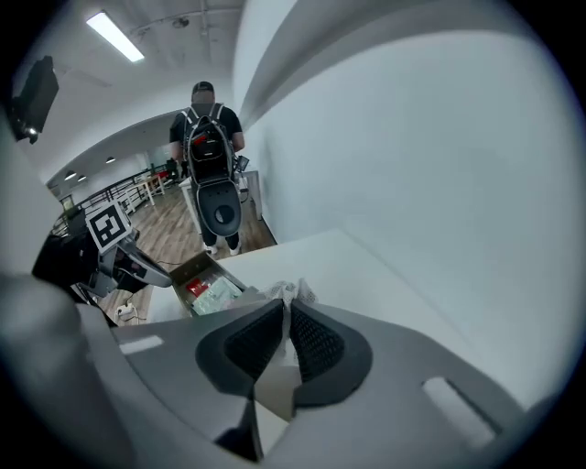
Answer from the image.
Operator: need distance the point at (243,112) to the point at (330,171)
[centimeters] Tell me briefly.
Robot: Approximately 161.6 centimeters.
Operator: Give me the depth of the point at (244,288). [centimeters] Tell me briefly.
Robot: Somewhere near 25.4 centimeters.
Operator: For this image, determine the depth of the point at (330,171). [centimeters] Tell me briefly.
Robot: Roughly 47.6 centimeters.
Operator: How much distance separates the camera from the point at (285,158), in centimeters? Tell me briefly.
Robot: Maybe 84.3 centimeters.
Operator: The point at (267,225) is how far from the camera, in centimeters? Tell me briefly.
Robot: About 186.4 centimeters.
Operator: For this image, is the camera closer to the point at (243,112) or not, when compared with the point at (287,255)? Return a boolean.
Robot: False
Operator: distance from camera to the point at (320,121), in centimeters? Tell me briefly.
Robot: Somewhere near 44.2 centimeters.
